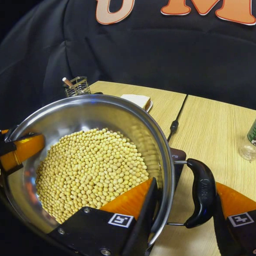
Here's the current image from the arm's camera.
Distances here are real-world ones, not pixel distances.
Straight-line distance, the spot at (252, 186) to the spot at (145, 195): two hundred thirty millimetres.
Looking through the camera, the spot at (197, 145) is about two hundred eighty-nine millimetres away.
The estimated depth of the spot at (223, 165) from the camera is two hundred thirty-three millimetres.
The additional distance from the camera to the spot at (220, 139), beyond the spot at (145, 195), is one hundred eighty-two millimetres.
From the viewpoint of this photo, the spot at (252, 186) is one hundred sixty-nine millimetres away.
In the real scene, the spot at (183, 134) and the spot at (197, 145) are separated by fifty-two millimetres, point to point.
